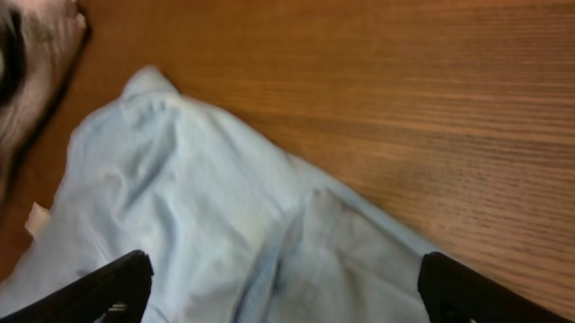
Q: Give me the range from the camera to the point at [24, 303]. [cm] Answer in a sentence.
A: The point at [24, 303] sits 25.4 cm from the camera.
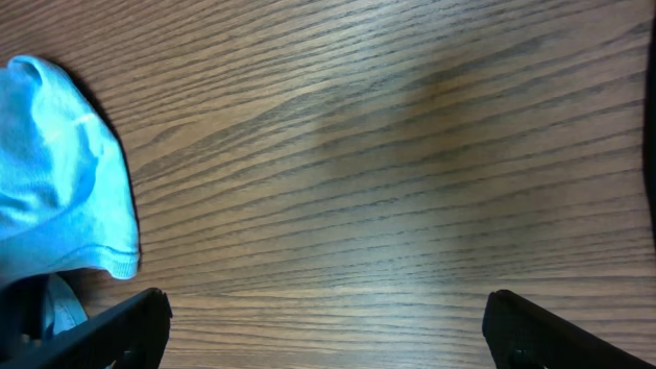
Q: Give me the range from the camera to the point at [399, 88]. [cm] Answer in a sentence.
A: The point at [399, 88] sits 16.3 cm from the camera.
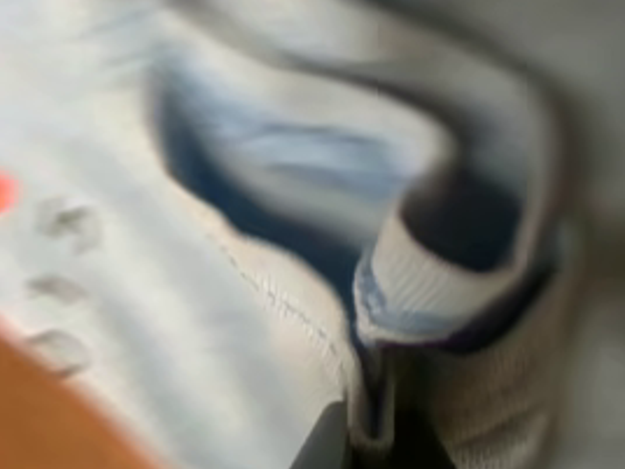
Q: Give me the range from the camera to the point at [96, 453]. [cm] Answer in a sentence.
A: The point at [96, 453] sits 20.3 cm from the camera.
